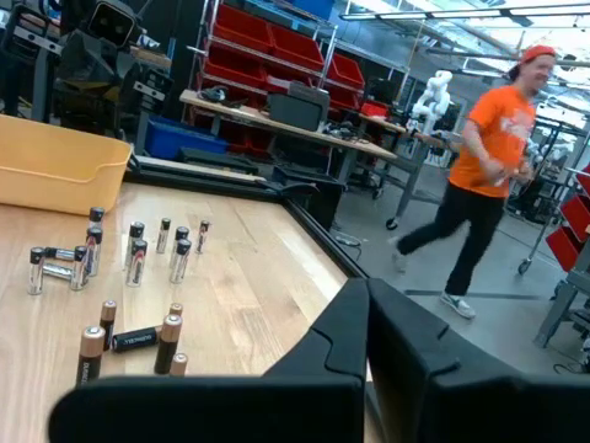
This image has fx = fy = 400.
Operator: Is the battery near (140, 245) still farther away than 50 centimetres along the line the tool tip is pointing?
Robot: No
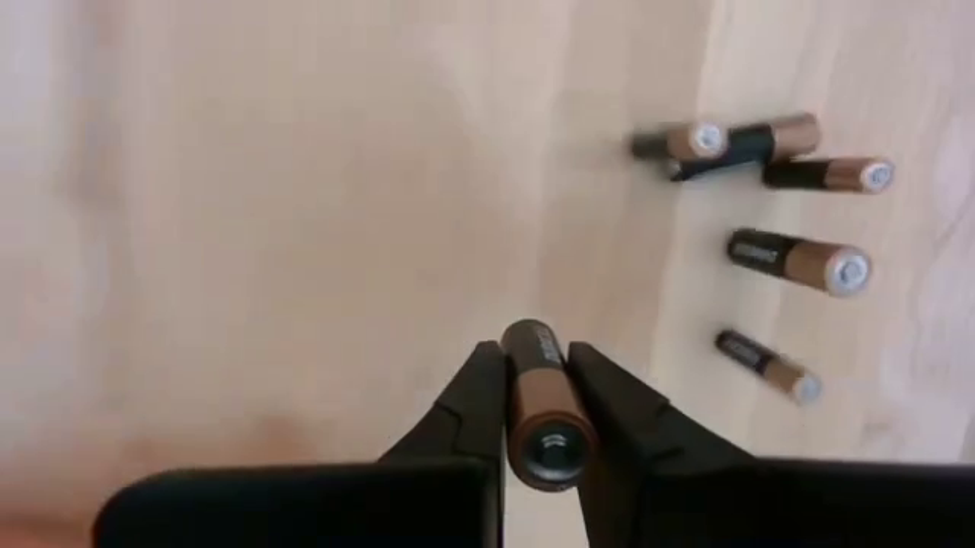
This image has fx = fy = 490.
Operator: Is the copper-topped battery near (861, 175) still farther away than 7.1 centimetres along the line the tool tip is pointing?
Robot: No
